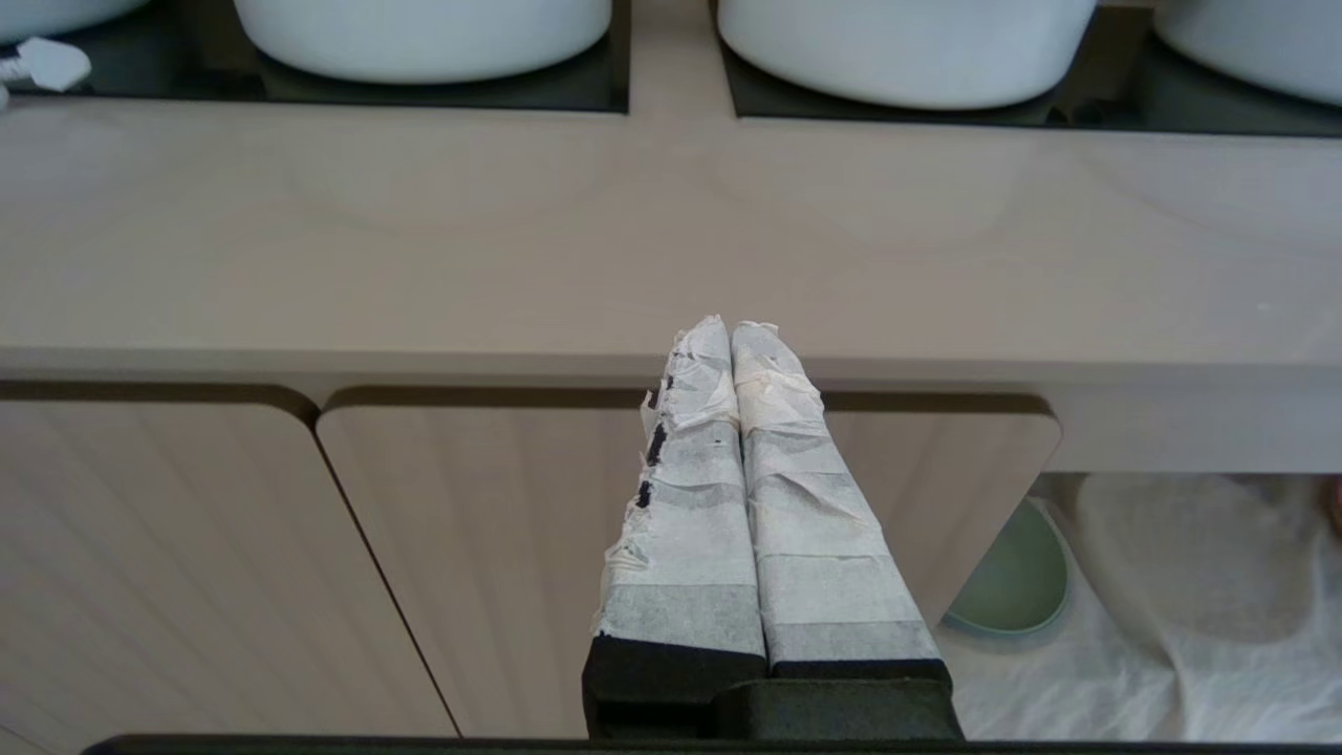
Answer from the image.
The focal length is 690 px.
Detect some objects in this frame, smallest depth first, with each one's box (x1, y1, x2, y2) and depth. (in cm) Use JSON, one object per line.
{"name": "white plug", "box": [0, 38, 91, 108], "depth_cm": 51.1}
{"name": "black stove", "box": [9, 0, 630, 113], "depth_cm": 56.9}
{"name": "black stove", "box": [720, 6, 1342, 137], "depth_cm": 65.1}
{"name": "white cloth", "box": [937, 475, 1342, 742], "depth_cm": 74.0}
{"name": "green bowl", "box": [945, 502, 1068, 637], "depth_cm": 74.3}

